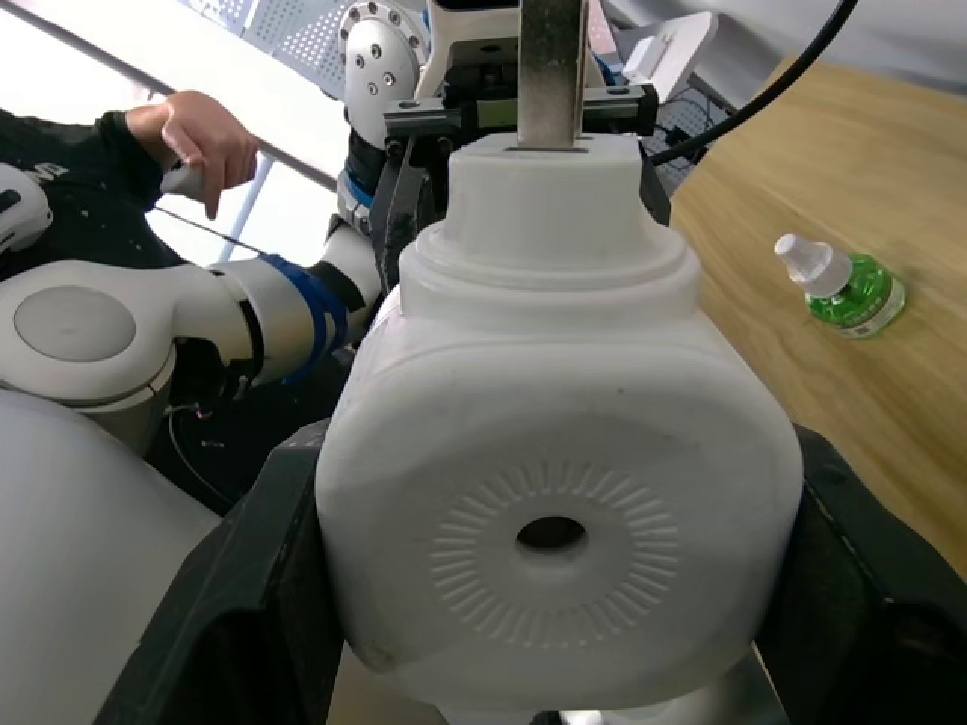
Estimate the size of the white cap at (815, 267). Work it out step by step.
Real size ≈ 4.7 cm
Edges: (775, 246), (847, 284)
Apparent size = √((847 − 775)² + (284 − 246)²) = 81 px
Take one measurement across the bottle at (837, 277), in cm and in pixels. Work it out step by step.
Real size ≈ 4.2 cm
Edges: (812, 312), (855, 254)
Apparent size = √((855 − 812)² + (312 − 254)²) = 72 px
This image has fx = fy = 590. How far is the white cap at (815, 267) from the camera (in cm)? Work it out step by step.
Distance from the camera = focal length × real size / apparent size = 590 × 4.7 / 81 = 34.2 cm
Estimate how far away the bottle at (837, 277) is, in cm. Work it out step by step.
Distance from the camera = focal length × real size / apparent size = 590 × 4.2 / 72 = 34.4 cm
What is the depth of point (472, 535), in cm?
7.0
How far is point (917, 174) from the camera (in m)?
0.37
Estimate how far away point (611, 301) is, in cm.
6.3
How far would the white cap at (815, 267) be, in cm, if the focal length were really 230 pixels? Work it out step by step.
Distance from the camera = focal length × real size / apparent size = 230 × 4.7 / 81 = 13.3 cm
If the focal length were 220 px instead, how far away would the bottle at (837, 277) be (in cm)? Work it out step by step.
Distance from the camera = focal length × real size / apparent size = 220 × 4.2 / 72 = 12.8 cm
